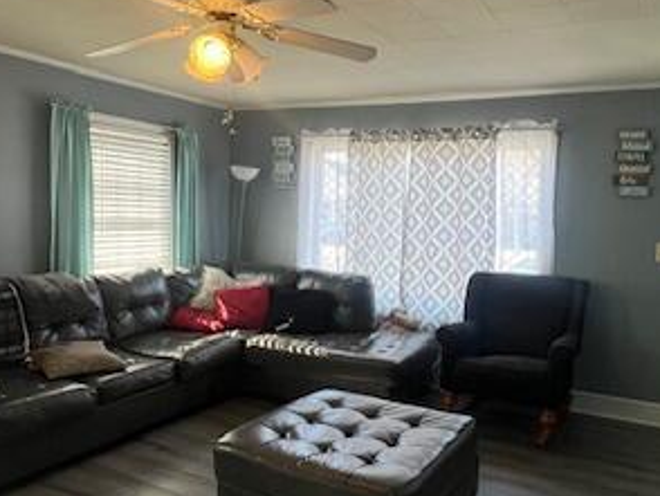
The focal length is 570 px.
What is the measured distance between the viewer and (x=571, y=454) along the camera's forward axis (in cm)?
332

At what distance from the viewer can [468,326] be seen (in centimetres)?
391

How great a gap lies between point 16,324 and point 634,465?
372 centimetres

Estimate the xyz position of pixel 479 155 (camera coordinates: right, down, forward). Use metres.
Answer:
(1.19, -0.72, 4.35)

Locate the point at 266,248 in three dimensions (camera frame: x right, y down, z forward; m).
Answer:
(-0.58, 0.00, 5.51)

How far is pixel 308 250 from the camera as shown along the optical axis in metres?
5.18

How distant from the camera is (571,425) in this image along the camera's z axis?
3796 millimetres

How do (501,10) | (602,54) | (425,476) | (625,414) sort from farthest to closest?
(625,414)
(602,54)
(501,10)
(425,476)

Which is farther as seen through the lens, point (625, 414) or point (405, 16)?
point (625, 414)

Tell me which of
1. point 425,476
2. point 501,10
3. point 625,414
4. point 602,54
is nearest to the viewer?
point 425,476

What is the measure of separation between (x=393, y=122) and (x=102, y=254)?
2.59 m

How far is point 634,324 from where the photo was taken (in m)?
3.88

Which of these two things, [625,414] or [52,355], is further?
[625,414]

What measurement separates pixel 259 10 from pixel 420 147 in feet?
8.31

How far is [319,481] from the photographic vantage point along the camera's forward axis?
2112 mm

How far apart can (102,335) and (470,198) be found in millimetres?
2851

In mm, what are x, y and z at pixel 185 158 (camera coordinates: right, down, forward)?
(-1241, -786, 5085)

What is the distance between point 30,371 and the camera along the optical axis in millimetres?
3256

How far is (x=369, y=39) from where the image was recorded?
123 inches

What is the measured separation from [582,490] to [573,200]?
6.80 ft

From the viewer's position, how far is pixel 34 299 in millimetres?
3620

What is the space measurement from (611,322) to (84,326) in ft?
12.0

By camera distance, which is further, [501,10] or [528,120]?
[528,120]
